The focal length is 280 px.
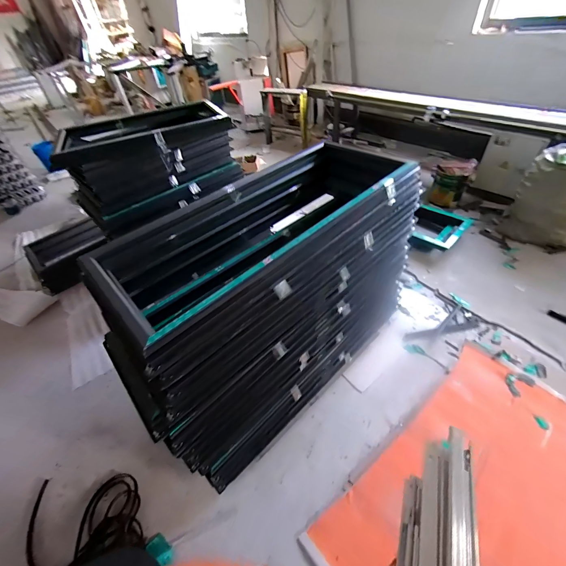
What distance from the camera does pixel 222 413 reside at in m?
0.978

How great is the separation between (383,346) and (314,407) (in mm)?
559

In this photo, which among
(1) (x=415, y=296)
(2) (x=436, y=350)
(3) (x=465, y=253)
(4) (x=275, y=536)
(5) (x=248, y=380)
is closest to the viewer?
(5) (x=248, y=380)

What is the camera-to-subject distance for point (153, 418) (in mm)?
813

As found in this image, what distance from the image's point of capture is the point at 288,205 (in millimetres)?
1456

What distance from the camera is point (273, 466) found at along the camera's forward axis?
131.1cm

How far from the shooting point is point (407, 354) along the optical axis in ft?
5.483

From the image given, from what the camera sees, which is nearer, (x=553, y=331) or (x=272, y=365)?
(x=272, y=365)

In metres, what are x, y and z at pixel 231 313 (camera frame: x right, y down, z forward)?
(-0.142, 0.084, 0.779)

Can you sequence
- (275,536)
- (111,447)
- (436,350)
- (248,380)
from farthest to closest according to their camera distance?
(436,350), (111,447), (275,536), (248,380)

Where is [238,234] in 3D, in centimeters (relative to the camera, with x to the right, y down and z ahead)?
(-20.7, -23.0, 132.9)

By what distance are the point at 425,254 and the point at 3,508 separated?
288.0cm

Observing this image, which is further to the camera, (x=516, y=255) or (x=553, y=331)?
(x=516, y=255)

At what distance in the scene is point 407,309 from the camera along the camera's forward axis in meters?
1.892

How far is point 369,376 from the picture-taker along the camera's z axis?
1.579 metres

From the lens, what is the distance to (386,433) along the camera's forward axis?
1.402 meters

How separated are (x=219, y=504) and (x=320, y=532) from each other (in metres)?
0.439

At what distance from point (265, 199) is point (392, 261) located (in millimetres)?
698

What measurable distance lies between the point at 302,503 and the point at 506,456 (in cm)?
93.5

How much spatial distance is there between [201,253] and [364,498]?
125.4 cm

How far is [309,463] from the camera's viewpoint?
4.309 ft

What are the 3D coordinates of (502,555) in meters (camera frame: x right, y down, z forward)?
(0.834, 1.035, 1.075)

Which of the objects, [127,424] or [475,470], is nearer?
[475,470]
